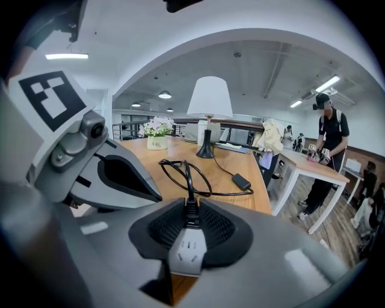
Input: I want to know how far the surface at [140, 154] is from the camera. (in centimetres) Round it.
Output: The surface at [140, 154] sits about 41 cm away.
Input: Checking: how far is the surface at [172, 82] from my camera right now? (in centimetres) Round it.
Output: Depth: 342 cm.
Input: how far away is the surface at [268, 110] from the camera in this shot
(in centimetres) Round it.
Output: 384 cm or so.
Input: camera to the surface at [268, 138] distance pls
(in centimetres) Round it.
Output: The surface at [268, 138] sits about 61 cm away.
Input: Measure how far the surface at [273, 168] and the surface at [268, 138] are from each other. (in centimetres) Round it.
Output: Somewhere around 31 cm.
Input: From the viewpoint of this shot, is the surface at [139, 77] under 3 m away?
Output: Yep
